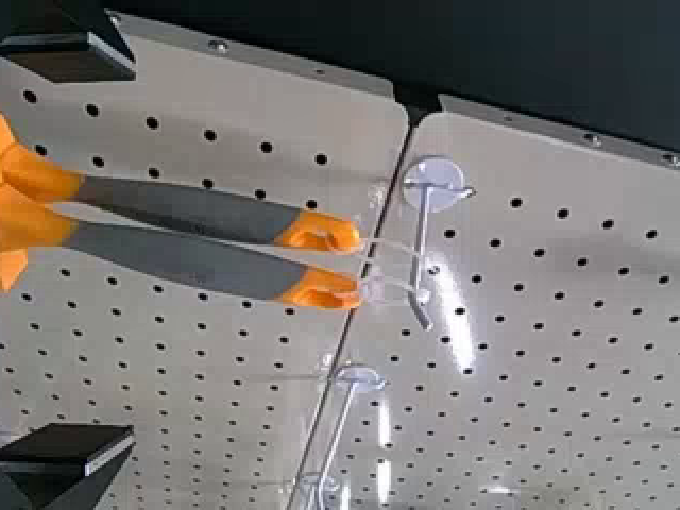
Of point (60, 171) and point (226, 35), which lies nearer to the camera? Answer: point (60, 171)
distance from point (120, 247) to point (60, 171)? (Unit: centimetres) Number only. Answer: 4.0
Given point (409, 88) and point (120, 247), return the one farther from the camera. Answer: point (409, 88)
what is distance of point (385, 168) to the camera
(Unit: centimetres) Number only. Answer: 24.6
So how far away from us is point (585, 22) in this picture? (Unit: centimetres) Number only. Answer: 22.7
